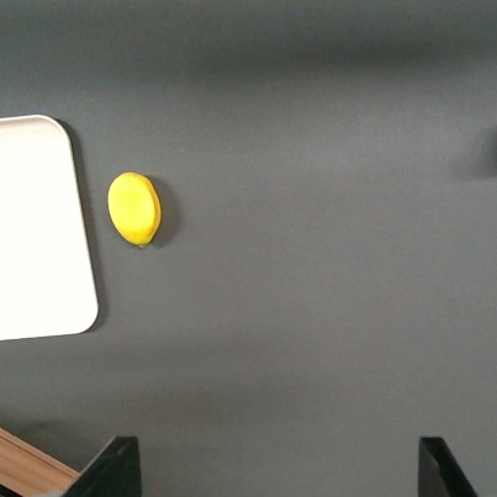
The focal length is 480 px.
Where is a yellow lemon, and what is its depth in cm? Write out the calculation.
Pixel: (132, 199)
Endpoints: (120, 176), (150, 241)
Apparent size = sqrt((150 - 120)^2 + (241 - 176)^2) = 72 px
Physical size ≈ 8.2 cm
Distance from the camera = focal length * physical size / apparent size = 480 * 8.2 / 72 = 54.7 cm
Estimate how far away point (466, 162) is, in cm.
58.6
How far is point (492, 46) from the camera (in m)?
0.565
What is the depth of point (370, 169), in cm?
58.6
